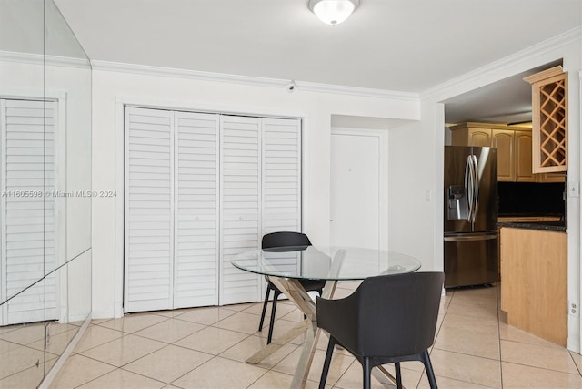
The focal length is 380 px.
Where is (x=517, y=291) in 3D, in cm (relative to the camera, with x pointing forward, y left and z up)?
(324, -191, -81)

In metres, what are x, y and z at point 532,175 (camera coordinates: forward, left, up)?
(5.56, -3.49, 0.28)

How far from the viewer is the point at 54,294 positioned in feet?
7.36

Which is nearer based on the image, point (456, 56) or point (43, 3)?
point (43, 3)

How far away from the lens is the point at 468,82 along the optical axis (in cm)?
376

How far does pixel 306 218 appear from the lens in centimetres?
411

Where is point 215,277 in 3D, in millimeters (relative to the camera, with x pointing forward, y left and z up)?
(3857, 752, -830)

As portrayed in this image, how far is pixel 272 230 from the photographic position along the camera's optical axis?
4.04 meters

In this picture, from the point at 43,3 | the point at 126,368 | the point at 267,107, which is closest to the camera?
the point at 43,3

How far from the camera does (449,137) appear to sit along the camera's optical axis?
19.1 feet

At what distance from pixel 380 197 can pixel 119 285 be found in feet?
10.8

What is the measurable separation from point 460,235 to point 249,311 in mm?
2567

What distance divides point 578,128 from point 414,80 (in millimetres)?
1588

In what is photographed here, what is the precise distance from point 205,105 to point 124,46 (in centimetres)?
89

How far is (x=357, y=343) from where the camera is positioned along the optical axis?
1683mm

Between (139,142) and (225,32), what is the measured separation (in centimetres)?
141

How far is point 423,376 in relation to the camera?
238cm

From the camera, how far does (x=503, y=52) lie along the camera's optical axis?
3172mm

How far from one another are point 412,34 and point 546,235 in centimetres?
186

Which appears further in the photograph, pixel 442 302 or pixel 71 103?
pixel 442 302

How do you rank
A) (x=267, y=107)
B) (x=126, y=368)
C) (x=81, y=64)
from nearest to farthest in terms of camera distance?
(x=126, y=368)
(x=81, y=64)
(x=267, y=107)

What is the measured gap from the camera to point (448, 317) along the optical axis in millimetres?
3559

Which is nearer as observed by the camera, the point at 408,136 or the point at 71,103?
the point at 71,103
